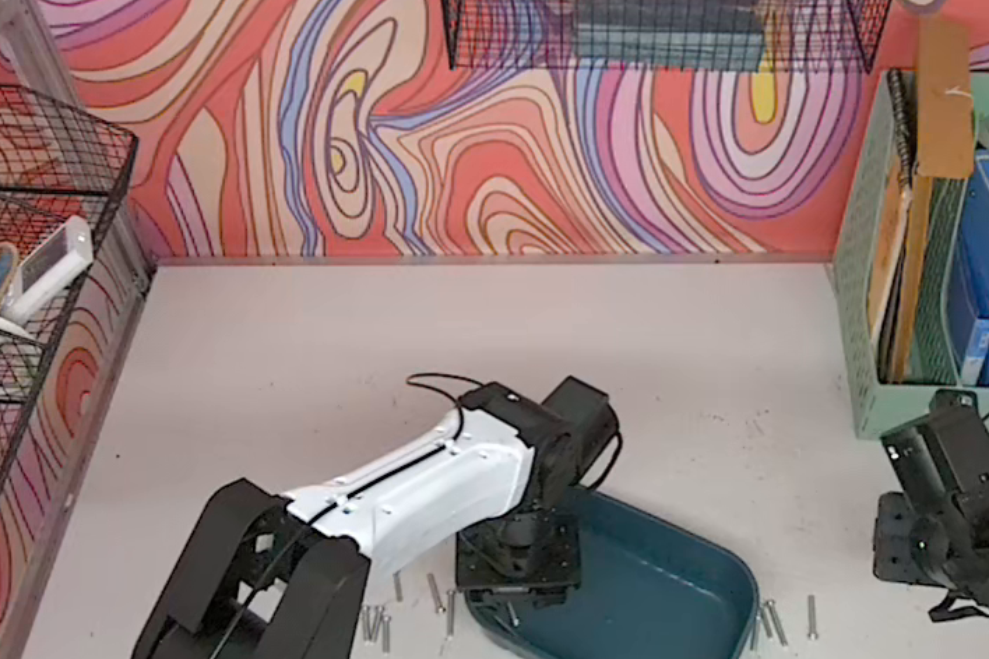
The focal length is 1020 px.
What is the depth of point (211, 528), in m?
0.522
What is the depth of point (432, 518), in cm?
58.7
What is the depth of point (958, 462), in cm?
64.6
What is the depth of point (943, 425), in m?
0.650
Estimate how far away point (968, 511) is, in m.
0.637
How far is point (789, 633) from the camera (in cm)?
93.3
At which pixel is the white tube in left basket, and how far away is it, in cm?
(49, 270), 75.5 cm
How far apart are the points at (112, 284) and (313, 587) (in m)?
0.871
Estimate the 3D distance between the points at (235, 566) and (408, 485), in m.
0.107
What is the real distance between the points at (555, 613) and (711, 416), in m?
0.281
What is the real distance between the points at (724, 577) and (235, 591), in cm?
47.6
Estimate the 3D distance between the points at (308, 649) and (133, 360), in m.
0.760
